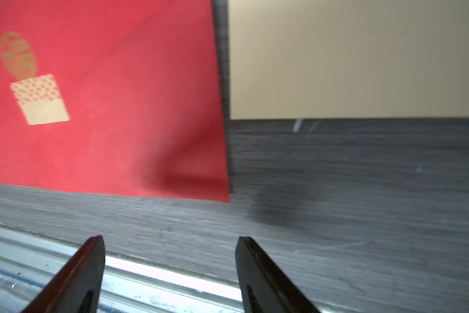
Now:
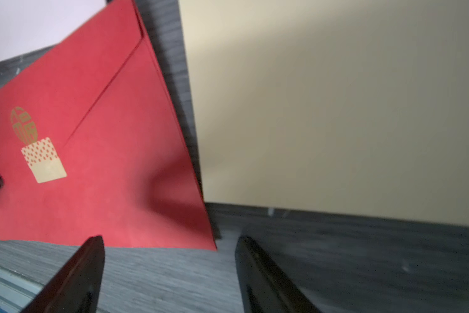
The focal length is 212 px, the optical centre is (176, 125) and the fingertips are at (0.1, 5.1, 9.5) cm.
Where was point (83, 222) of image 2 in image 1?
[84, 170]
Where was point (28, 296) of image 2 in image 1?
[15, 247]
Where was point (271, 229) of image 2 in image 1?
[294, 146]
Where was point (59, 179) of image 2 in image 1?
[58, 122]
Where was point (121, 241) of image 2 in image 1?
[127, 189]
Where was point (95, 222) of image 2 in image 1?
[98, 171]
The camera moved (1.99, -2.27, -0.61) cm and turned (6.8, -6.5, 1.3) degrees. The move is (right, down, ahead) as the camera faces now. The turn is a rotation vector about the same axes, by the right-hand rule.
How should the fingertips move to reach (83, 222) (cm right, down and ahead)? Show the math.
In image 1: (84, 170)
Lens distortion: small, but non-square pixels can throw off triangulation
Estimated depth ≈ 13.9 cm
Right of the camera ≈ -6.0 cm
Down from the camera ≈ 5.9 cm
From the fingertips = (right, down, depth) - fingertips = (-6.0, 5.9, 13.9) - (0.1, 5.1, 9.5) = (-6.1, 0.8, 4.4) cm
Would the fingertips close on that exact spot? no
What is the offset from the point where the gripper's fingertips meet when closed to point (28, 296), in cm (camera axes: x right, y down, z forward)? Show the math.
In image 1: (15, 247)
Lens distortion: small, but non-square pixels can throw off triangulation
Estimated depth ≈ 21.2 cm
Right of the camera ≈ -14.8 cm
Down from the camera ≈ 16.0 cm
From the fingertips = (right, down, depth) - fingertips = (-14.8, 16.0, 21.2) - (0.1, 5.1, 9.5) = (-14.9, 10.9, 11.7) cm
Would the fingertips close on that exact spot? no
